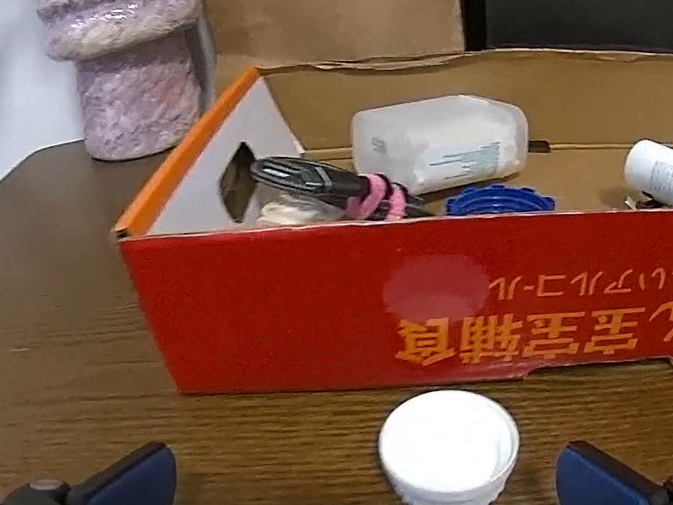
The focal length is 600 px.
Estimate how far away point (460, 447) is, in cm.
17.5
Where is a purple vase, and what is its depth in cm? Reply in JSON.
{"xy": [118, 7], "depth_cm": 38.2}
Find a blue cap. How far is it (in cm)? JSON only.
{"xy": [489, 196], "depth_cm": 29.1}
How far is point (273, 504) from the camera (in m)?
0.18
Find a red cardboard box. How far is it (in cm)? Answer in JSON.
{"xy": [444, 297], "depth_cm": 19.2}
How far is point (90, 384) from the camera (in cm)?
23.8
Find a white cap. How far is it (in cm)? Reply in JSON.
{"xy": [449, 446], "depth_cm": 17.5}
